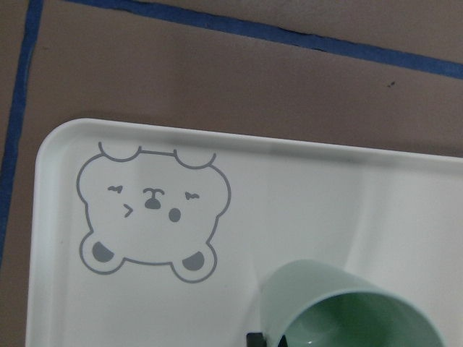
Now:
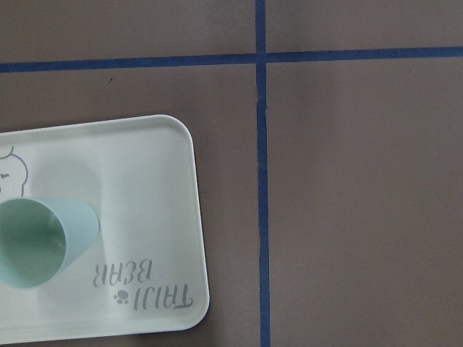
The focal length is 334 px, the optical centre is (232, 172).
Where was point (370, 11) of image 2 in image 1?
out of view
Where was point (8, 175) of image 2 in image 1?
[197, 196]
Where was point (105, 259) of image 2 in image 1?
out of view
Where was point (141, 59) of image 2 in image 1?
[446, 63]
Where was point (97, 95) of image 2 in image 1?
[365, 102]
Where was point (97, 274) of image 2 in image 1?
out of view
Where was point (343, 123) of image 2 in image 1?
out of view
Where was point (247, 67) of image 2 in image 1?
out of view
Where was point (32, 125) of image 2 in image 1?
[252, 127]
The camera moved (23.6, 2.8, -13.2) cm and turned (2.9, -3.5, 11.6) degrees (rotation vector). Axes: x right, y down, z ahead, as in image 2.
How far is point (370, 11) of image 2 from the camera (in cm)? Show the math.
Same point in image 1: out of view, so can't triangulate
Depth by eye: about 34.1 cm
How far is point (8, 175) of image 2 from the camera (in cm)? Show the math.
Same point in image 1: (197, 196)
Lens distortion: small
Without the rotation = (197, 196) rotated by (-2.9, 3.5, -11.6) degrees = (225, 217)
Parallax in x = 225 - 8 = 217 px
Pixels from centre = 225 - 232 = -7 px
Depth = (focal length * move right - pixels from centre * move ahead) / parallax = (334 * 23.6 - (-7) * (-13.2)) / 217 = (7882.4 - 92.4) / 217 = 7790 / 217 = 35.9 cm
